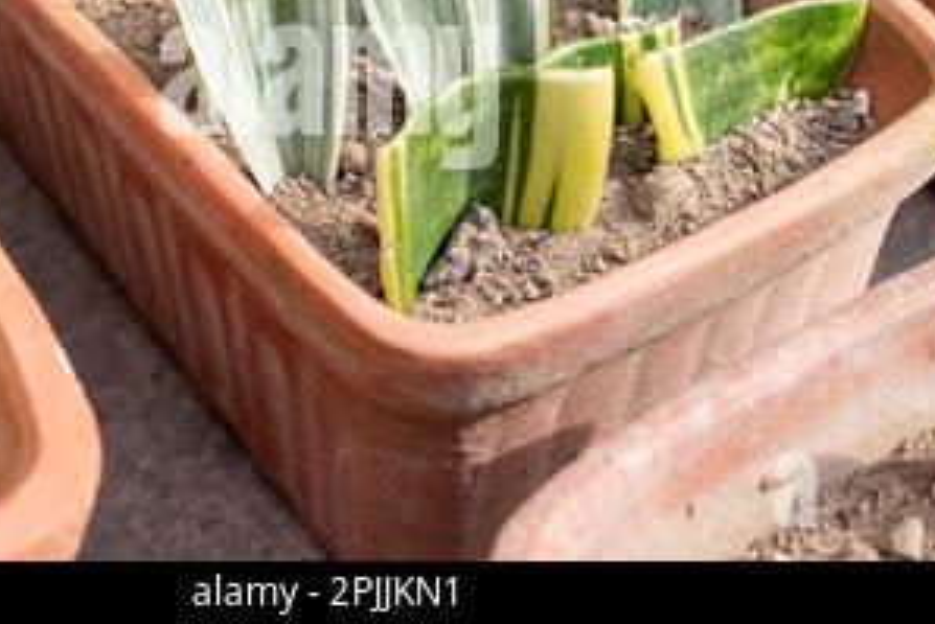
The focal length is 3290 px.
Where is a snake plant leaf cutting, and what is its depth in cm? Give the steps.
Location: (494, 164)
Opposite edges: (381, 233), (613, 89)
Size in pixels = sqrt((613 - 381)^2 + (233 - 89)^2) = 273 px
Real size: about 7.0 cm
Depth = focal length * real size / size in pixels = 3290 * 7.0 / 273 = 84.4 cm
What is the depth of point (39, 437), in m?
0.752
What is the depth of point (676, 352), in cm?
85.1
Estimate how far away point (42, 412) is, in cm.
75.6
